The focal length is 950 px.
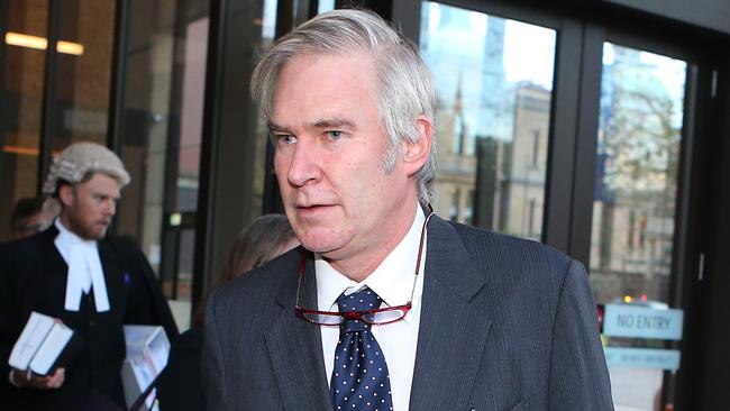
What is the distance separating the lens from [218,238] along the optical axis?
6398 millimetres

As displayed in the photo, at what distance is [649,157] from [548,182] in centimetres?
133

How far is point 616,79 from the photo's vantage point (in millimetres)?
4840

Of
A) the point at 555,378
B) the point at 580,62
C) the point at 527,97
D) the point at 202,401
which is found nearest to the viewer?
the point at 555,378

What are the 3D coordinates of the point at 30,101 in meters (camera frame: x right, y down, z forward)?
(-3.90, -1.21, 11.15)

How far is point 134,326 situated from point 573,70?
2.11 metres

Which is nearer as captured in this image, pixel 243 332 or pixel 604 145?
pixel 243 332

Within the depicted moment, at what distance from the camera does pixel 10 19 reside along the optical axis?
34.7ft

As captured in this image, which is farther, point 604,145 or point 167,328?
point 604,145

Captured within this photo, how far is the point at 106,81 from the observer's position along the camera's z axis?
1065cm

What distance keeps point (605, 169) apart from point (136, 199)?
20.3ft

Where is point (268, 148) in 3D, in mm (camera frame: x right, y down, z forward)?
(-513, -303, 5094)

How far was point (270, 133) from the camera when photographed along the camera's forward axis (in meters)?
1.72

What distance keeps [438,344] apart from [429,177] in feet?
1.25

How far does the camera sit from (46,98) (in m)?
10.8

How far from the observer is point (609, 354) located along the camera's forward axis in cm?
464

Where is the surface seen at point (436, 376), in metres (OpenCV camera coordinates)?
(0.12, 0.29, 1.63)

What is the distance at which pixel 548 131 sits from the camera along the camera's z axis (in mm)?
4195

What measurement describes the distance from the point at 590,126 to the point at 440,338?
2658 millimetres

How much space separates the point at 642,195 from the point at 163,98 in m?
6.03

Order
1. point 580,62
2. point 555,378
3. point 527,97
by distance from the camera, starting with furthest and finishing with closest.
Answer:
point 527,97 > point 580,62 > point 555,378

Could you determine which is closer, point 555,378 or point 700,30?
point 555,378

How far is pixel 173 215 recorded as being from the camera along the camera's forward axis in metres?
9.23
